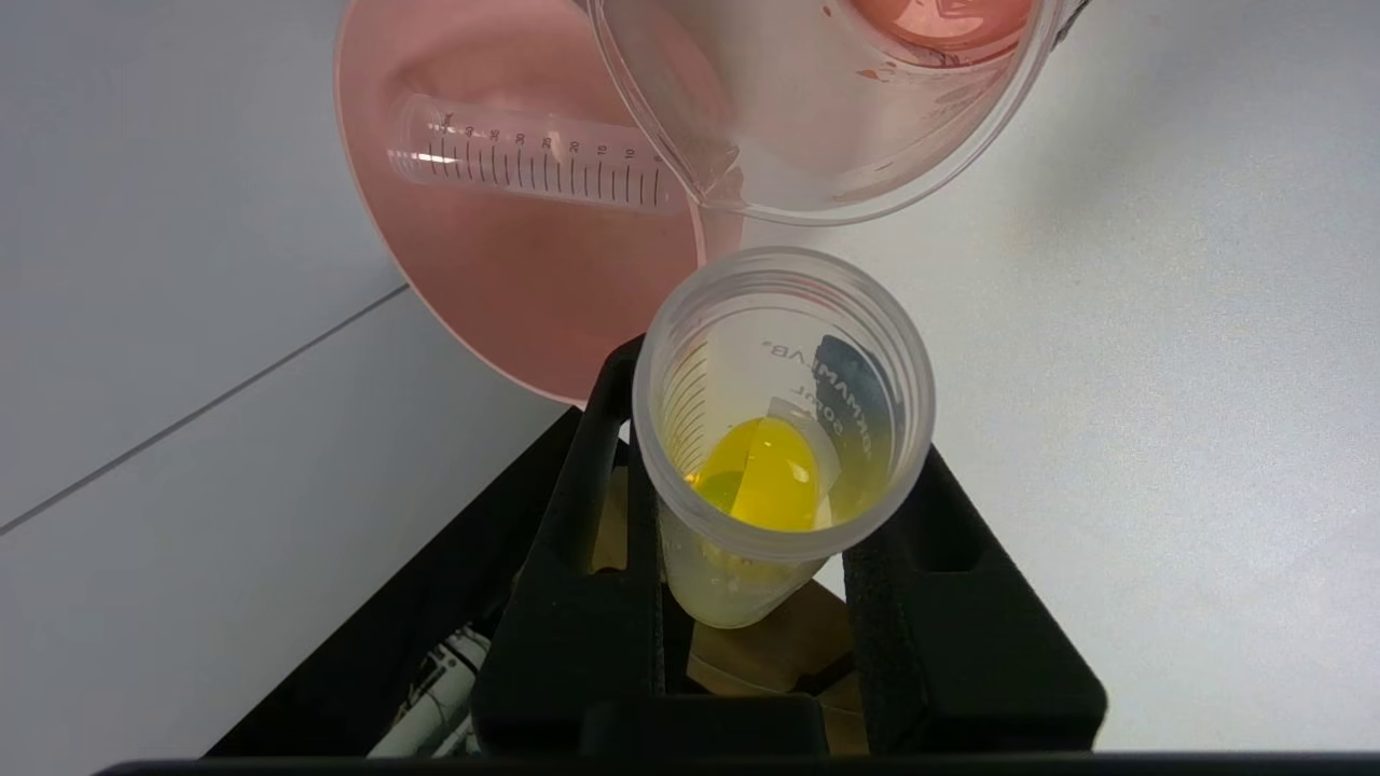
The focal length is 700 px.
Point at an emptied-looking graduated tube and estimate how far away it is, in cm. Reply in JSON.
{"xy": [529, 154], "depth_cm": 23.5}
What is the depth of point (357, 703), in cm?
77.0
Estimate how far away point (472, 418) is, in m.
0.651
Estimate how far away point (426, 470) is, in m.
0.625
